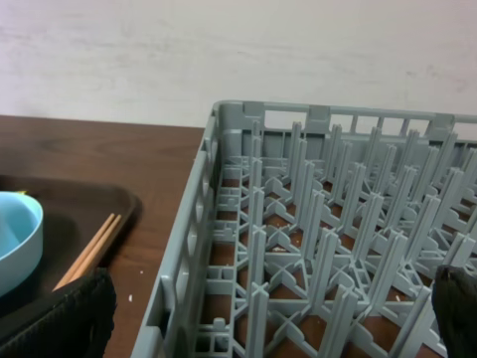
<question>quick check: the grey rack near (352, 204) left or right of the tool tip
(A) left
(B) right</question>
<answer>B</answer>
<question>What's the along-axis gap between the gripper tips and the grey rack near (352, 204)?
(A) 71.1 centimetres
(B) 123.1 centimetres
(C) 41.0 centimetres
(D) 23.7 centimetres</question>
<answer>D</answer>
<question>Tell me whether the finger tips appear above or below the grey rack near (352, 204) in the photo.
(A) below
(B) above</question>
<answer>A</answer>
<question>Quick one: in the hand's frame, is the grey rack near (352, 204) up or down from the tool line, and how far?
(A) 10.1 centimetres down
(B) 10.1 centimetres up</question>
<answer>A</answer>
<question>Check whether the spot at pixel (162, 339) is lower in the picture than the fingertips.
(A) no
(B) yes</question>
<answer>B</answer>
